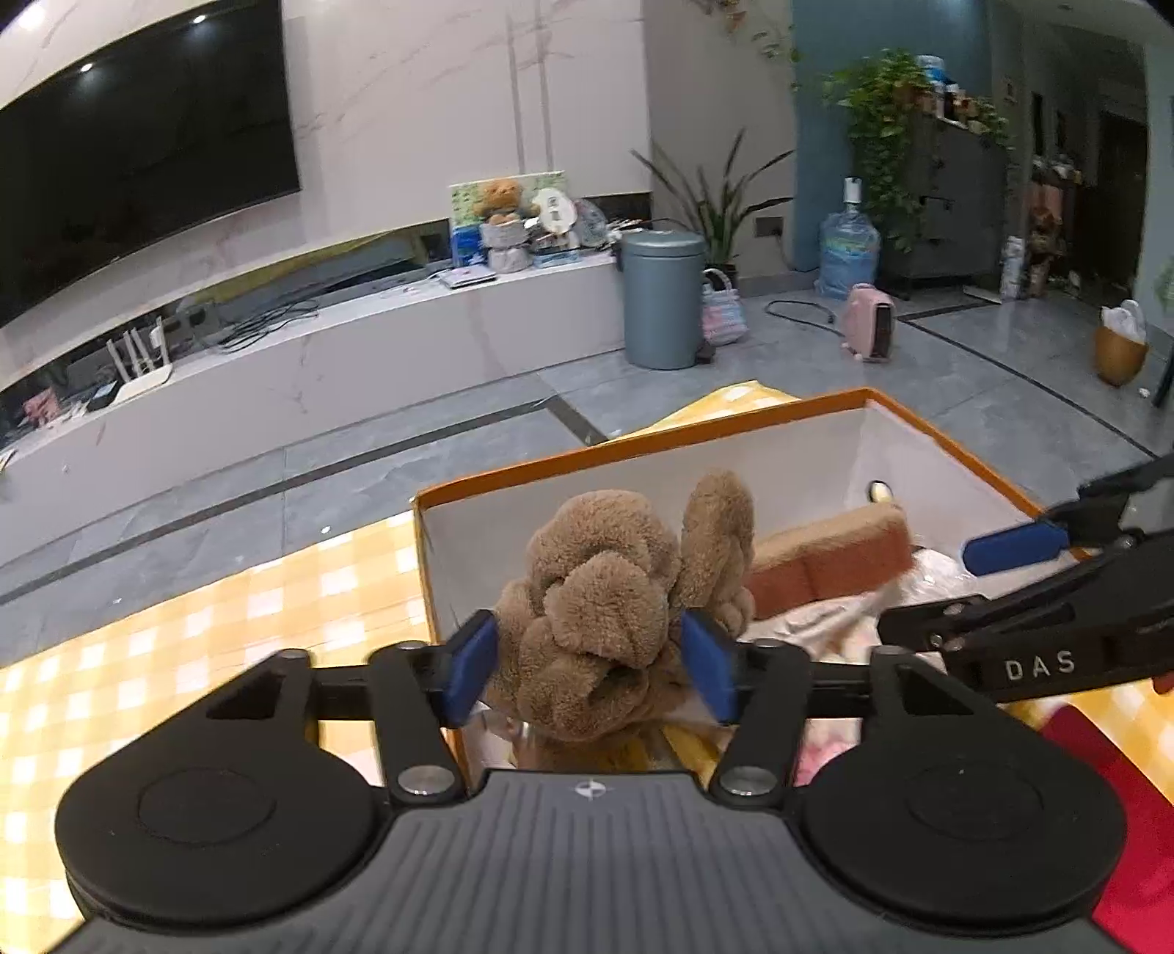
0.1 meters of clearance, enough for the grey bin?
=> no
Please compute the straight-line distance between the grey bin at (662, 266) and the small pink heater at (866, 323). I need it in metres.
=> 0.70 meters
